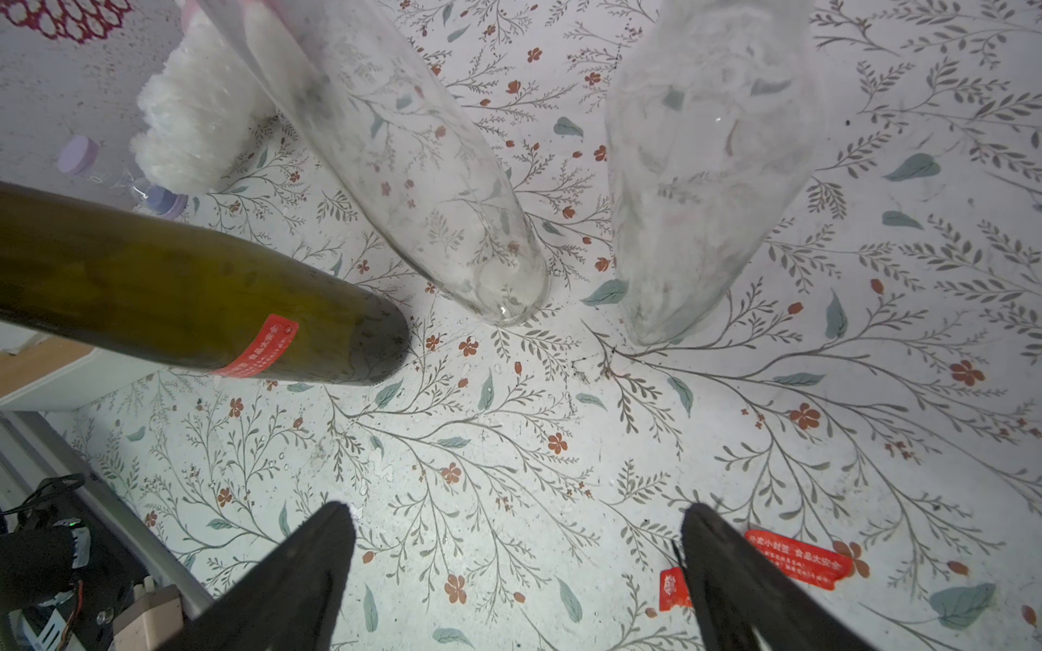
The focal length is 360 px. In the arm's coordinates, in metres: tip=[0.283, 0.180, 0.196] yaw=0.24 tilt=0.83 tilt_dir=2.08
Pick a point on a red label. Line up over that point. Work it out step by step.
Red label: at (277, 333)
Going straight down, the gripper lands at: (591, 480)
Gap right in the image ≈ -0.167 m
Gap up in the image ≈ 0.078 m
Image right, in the arm's axes = (cos(yaw), sin(yaw)) = (cos(0.24), sin(0.24)) = (0.971, 0.238)
Image up, in the arm's axes = (-sin(yaw), cos(yaw)) = (-0.238, 0.971)
Move = gap right * image right + gap up * image up = -0.167 * (0.971, 0.238) + 0.078 * (-0.238, 0.971) = (-0.181, 0.036) m
Goal = tip + move = (0.283, 0.180) + (-0.181, 0.036) = (0.102, 0.216) m
Length of the move = sqrt((-0.181)^2 + 0.036^2) = 0.185 m
Lined up already (within 0.02 m)? 0.185 >= 0.02, so no
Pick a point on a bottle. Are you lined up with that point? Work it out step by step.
Bottle: at (179, 294)
Going straight down, the gripper lands at: (591, 480)
Gap right in the image ≈ -0.177 m
Gap up in the image ≈ 0.084 m
Image right, in the arm's axes = (cos(yaw), sin(yaw)) = (cos(0.24), sin(0.24)) = (0.971, 0.238)
Image up, in the arm's axes = (-sin(yaw), cos(yaw)) = (-0.238, 0.971)
Move = gap right * image right + gap up * image up = -0.177 * (0.971, 0.238) + 0.084 * (-0.238, 0.971) = (-0.192, 0.039) m
Goal = tip + move = (0.283, 0.180) + (-0.192, 0.039) = (0.091, 0.219) m
Length of the move = sqrt((-0.192)^2 + 0.039^2) = 0.196 m
Lined up (within 0.02 m)? 0.196 >= 0.02, so no
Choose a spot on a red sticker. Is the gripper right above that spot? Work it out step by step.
Red sticker: at (674, 595)
Going straight down, the gripper lands at: (591, 480)
Gap right in the image ≈ 0.049 m
Gap up in the image ≈ -0.062 m
Image right, in the arm's axes = (cos(yaw), sin(yaw)) = (cos(0.24), sin(0.24)) = (0.971, 0.238)
Image up, in the arm's axes = (-sin(yaw), cos(yaw)) = (-0.238, 0.971)
Move = gap right * image right + gap up * image up = 0.049 * (0.971, 0.238) + (-0.062) * (-0.238, 0.971) = (0.062, -0.049) m
Goal = tip + move = (0.283, 0.180) + (0.062, -0.049) = (0.345, 0.131) m
Length of the move = sqrt(0.062^2 + (-0.049)^2) = 0.079 m
Lined up (within 0.02 m)? 0.079 >= 0.02, so no
